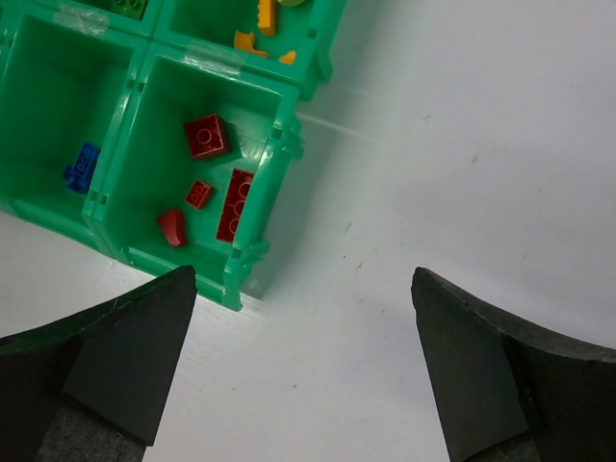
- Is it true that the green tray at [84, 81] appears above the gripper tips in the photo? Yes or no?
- yes
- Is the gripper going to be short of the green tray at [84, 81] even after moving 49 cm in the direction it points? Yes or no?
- no
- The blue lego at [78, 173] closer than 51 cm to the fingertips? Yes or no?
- yes
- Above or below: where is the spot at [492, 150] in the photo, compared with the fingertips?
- above
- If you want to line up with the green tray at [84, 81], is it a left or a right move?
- left
